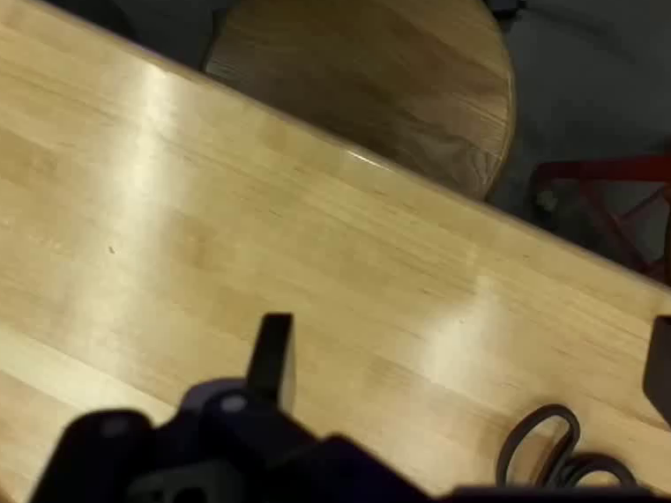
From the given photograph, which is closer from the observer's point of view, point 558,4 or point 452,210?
point 452,210

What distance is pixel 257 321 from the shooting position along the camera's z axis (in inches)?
14.26

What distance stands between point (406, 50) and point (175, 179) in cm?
57.7

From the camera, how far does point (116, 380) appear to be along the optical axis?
375mm

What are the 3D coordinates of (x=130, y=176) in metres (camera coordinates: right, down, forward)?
(-0.114, -0.041, 0.364)

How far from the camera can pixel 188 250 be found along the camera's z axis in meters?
0.364

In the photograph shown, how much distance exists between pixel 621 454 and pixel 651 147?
1.058 meters

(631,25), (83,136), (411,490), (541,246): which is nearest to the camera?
(411,490)

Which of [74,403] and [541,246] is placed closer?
[541,246]

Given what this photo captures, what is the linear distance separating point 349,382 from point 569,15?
44.12 inches

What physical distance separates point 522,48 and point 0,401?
1148mm

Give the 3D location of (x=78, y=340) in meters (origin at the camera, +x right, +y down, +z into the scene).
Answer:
(-0.147, 0.051, 0.375)

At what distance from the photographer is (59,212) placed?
370mm

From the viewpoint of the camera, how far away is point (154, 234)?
1.198 feet

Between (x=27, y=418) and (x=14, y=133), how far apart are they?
165 mm

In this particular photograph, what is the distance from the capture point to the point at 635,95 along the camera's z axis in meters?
1.239

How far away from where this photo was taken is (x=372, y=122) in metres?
0.872

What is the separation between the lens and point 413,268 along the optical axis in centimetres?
34.9

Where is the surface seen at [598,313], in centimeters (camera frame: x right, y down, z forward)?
(14.0, 3.3, 33.9)

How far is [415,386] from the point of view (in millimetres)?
354

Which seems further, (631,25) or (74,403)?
(631,25)

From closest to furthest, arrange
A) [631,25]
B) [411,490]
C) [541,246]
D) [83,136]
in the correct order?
[411,490] → [541,246] → [83,136] → [631,25]

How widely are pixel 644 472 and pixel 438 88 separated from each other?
0.616 metres
